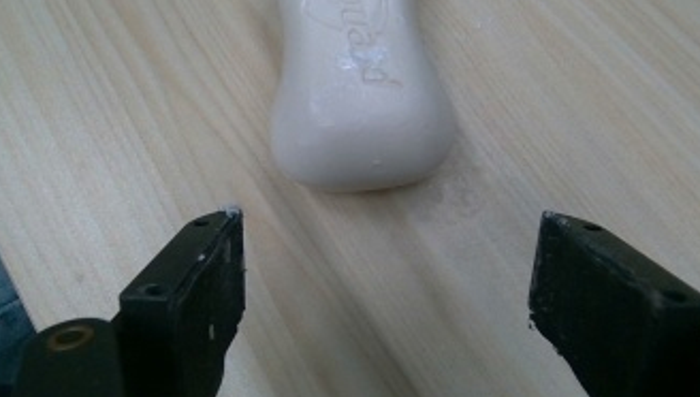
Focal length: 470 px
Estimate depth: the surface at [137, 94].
Roughly 6.0 in

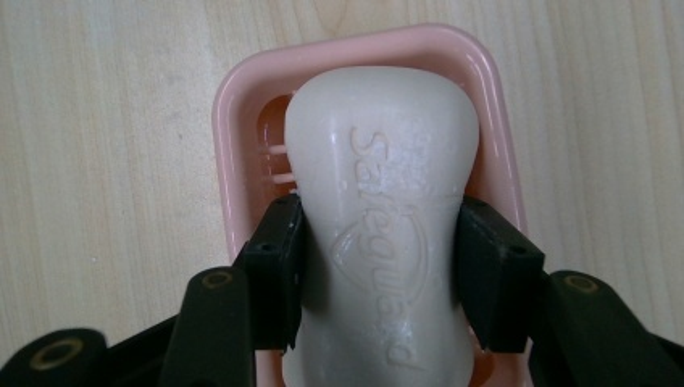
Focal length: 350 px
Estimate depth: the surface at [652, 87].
Roughly 5.0 in

